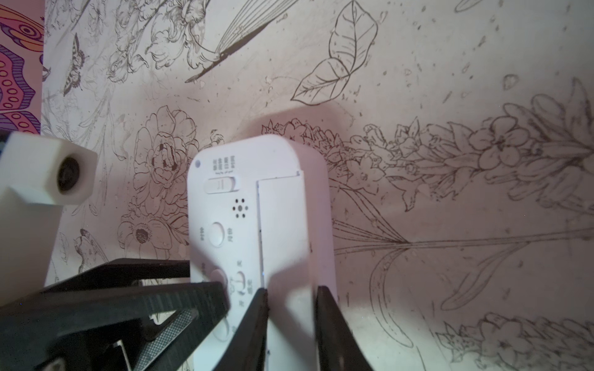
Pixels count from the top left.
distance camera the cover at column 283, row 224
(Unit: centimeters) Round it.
Estimated at 9 cm.
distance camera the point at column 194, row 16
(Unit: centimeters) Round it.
Estimated at 20 cm.
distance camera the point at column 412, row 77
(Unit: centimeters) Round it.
Estimated at 11 cm.
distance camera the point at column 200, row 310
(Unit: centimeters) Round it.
Estimated at 10 cm.
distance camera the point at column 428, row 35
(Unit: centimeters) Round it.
Estimated at 11 cm.
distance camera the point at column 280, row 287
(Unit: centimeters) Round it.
Estimated at 9 cm.
